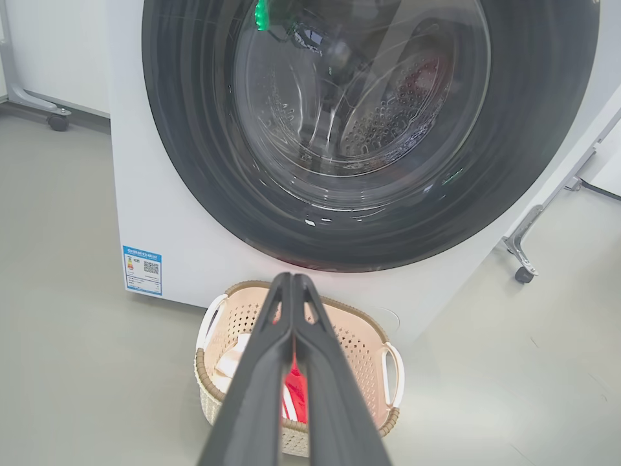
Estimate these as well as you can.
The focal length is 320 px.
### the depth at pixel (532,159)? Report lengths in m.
Around 0.389 m.

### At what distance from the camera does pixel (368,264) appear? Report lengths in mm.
476 mm, roughly.

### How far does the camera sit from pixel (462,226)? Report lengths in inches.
About 17.2 in from the camera.

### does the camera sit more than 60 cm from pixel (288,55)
no

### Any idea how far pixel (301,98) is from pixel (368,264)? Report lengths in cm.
About 25.1 cm.

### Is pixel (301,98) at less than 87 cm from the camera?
yes

